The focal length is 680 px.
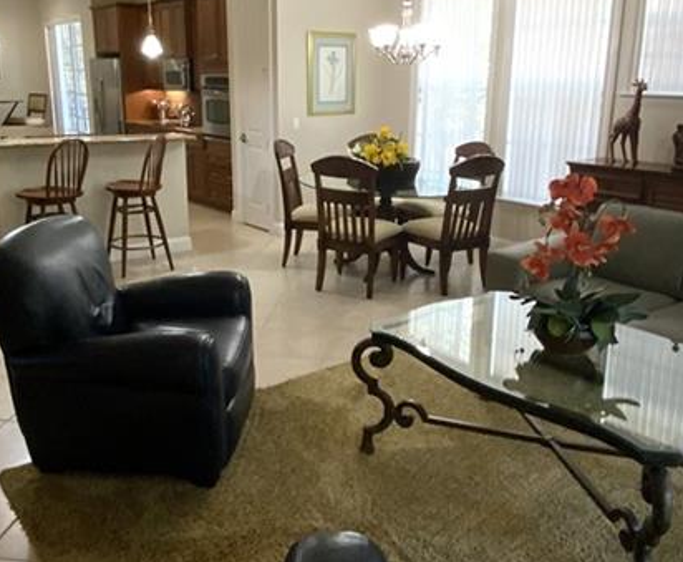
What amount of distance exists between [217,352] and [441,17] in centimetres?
478

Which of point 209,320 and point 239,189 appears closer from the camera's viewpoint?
point 209,320

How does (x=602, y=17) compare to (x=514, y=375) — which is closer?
(x=514, y=375)

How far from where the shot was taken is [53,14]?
10718 millimetres

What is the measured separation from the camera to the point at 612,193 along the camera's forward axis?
4514 millimetres

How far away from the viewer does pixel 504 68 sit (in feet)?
18.8

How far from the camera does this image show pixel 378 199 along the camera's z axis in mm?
5156

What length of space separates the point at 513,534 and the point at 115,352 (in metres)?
1.48

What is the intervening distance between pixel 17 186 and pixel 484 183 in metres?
3.38

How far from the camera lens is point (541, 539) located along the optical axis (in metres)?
2.25

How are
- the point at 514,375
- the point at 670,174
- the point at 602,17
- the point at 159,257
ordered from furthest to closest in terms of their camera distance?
the point at 159,257
the point at 602,17
the point at 670,174
the point at 514,375

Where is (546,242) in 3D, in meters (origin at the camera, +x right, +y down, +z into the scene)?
(0.78, -0.15, 2.48)

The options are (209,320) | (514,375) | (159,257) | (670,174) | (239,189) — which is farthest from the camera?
(239,189)

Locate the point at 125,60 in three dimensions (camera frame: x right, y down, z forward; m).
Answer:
(-2.70, -2.85, 8.95)

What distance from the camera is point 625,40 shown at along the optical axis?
479cm

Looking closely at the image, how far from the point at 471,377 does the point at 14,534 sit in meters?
1.60

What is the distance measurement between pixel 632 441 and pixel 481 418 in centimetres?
122

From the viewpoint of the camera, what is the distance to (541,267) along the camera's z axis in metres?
2.37

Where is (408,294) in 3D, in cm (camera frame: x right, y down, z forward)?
(51, 8, 485)

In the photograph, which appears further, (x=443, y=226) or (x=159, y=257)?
(x=159, y=257)

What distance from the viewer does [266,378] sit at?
11.6 ft

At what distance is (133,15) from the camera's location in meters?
8.86

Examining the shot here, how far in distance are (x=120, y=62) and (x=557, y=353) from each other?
806 cm
